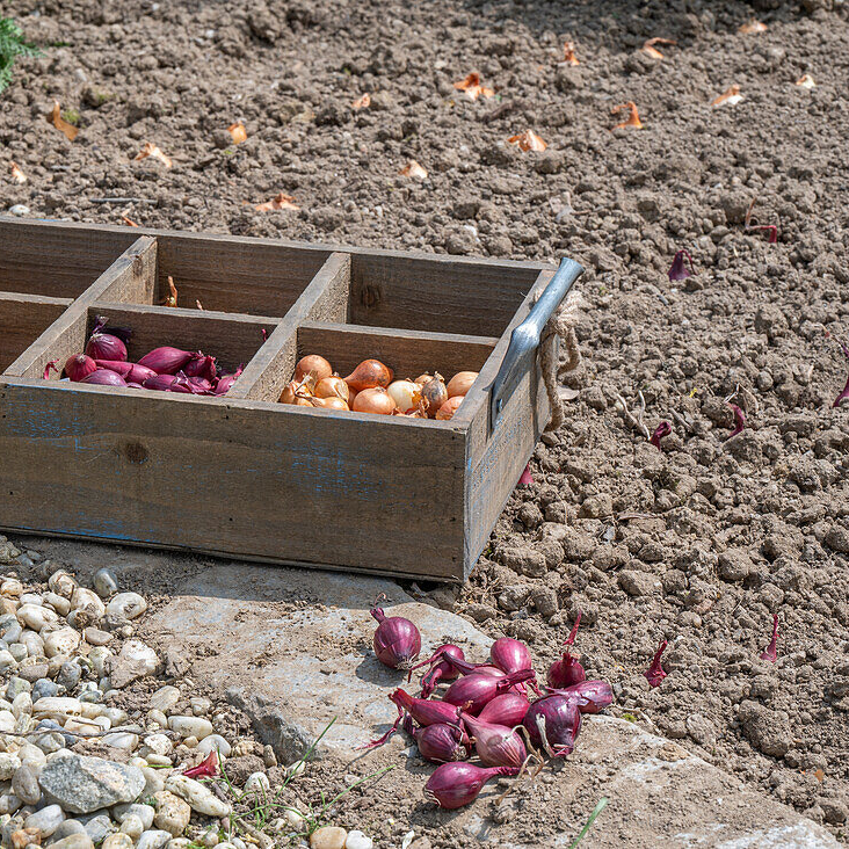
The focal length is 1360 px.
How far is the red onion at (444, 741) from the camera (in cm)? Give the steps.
Edge pixels: (414, 738), (466, 738)
True span ≈ 10.3 cm
Span in pixels = 466 - 414 = 52 px
Depth = focal length * true span / span in pixels = 1360 * 10.3 / 52 = 269.4 cm
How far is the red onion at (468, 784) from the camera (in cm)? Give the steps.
Edge pixels: (424, 790), (518, 767)
True span ≈ 18.6 cm
Span in pixels = sqrt((518 - 424)^2 + (790 - 767)^2) = 97 px
Depth = focal length * true span / span in pixels = 1360 * 18.6 / 97 = 260.8 cm
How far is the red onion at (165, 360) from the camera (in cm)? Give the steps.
Edge pixels: (137, 363), (193, 353)
True span ≈ 15.3 cm
Span in pixels = sqrt((193 - 137)^2 + (363 - 353)^2) = 57 px
Depth = focal length * true span / span in pixels = 1360 * 15.3 / 57 = 365.1 cm
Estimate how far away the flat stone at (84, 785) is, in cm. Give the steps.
Edge pixels: (39, 774), (137, 798)
True span ≈ 19.1 cm
Span in pixels = sqrt((137 - 39)^2 + (798 - 774)^2) = 101 px
Depth = focal length * true span / span in pixels = 1360 * 19.1 / 101 = 257.2 cm
